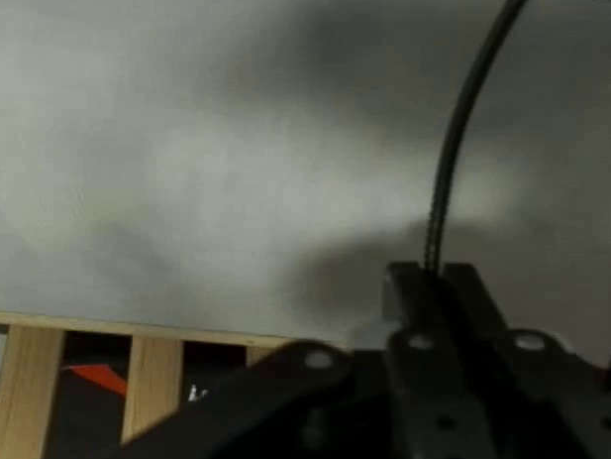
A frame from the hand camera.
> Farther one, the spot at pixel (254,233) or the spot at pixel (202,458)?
spot at pixel (254,233)
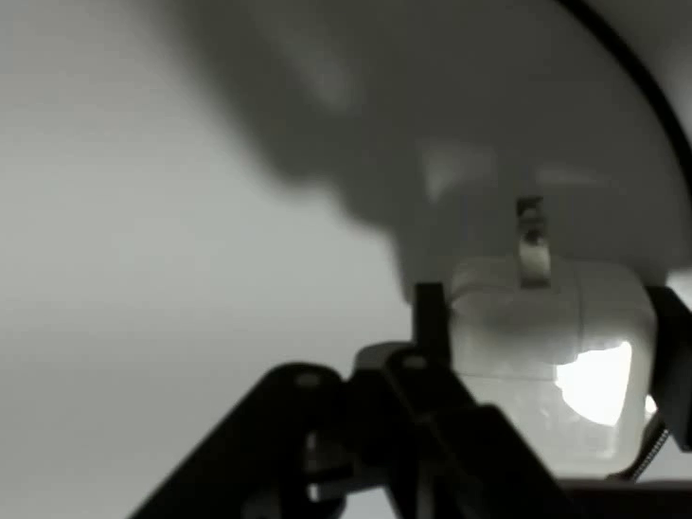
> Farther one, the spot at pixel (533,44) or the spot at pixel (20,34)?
spot at pixel (20,34)
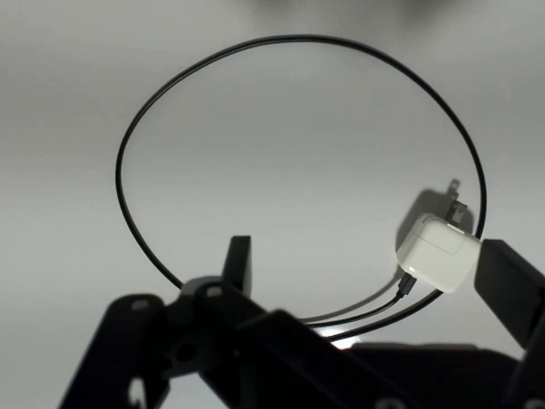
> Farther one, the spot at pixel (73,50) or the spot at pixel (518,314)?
spot at pixel (73,50)
